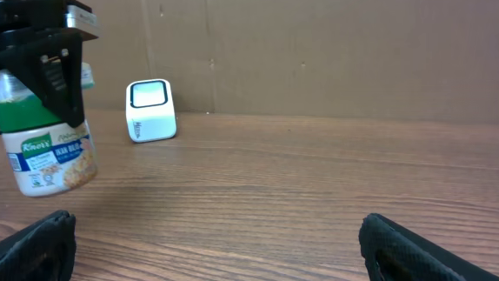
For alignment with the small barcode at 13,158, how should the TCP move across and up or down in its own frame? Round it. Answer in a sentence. Move the gripper 18 cm left and 5 cm down.
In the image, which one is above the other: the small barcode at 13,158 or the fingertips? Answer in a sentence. The small barcode at 13,158 appears above the fingertips in the image.
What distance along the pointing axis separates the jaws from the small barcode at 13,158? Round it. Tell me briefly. Something like 12 cm.
